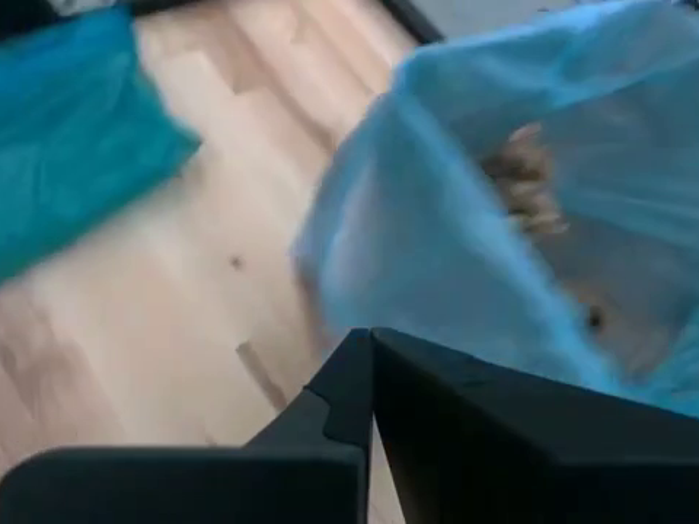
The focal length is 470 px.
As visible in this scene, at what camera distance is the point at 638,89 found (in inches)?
11.07

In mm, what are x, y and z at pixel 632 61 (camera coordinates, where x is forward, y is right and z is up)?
(272, 159, 112)

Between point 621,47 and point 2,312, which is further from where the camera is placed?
point 2,312

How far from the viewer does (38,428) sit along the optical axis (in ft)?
0.95

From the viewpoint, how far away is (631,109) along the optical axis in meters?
0.29

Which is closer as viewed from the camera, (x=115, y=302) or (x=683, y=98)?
(x=683, y=98)

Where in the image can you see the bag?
(555,191)

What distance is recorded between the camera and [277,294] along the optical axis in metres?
0.37

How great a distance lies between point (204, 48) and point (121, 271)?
0.24m

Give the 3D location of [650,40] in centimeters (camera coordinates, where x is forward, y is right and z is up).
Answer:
(26.5, 16.4, 12.1)

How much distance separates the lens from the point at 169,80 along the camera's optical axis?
0.43 meters

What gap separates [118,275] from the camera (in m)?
0.34

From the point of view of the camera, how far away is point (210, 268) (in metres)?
0.36

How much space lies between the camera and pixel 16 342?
30.4cm

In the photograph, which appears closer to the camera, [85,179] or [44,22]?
[85,179]

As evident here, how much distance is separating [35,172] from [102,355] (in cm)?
13.9

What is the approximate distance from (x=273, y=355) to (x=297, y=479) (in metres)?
0.33

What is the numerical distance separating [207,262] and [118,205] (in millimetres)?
80
